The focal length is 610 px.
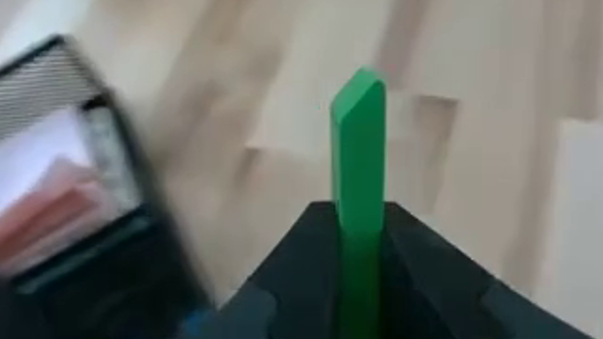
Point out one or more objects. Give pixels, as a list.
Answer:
- black mesh organizer (17, 230)

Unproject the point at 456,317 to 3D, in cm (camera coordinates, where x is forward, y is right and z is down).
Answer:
(6.6, 1.6, 1.5)

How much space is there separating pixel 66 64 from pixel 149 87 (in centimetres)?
5.5

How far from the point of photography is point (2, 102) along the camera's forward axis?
1.071 ft

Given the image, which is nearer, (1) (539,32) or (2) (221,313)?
(2) (221,313)

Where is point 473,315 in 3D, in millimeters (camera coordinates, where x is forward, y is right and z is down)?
(66, 18, 15)

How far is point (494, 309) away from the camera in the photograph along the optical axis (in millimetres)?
68

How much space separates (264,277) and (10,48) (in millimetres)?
327

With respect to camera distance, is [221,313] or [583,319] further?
[583,319]

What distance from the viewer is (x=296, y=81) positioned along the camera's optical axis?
0.974 ft

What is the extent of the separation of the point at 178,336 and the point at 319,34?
0.528ft

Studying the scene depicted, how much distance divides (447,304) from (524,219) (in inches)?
7.44

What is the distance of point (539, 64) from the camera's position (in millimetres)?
277

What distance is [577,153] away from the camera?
25.2 centimetres

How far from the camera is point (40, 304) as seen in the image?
239 millimetres

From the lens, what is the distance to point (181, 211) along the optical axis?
27.3 cm

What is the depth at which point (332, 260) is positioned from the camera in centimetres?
8.1

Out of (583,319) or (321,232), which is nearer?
(321,232)
